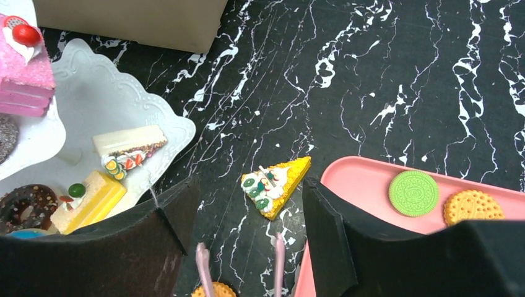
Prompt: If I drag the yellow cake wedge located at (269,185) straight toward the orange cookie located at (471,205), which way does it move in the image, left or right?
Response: Right.

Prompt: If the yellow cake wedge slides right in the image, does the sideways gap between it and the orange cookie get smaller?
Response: Yes.

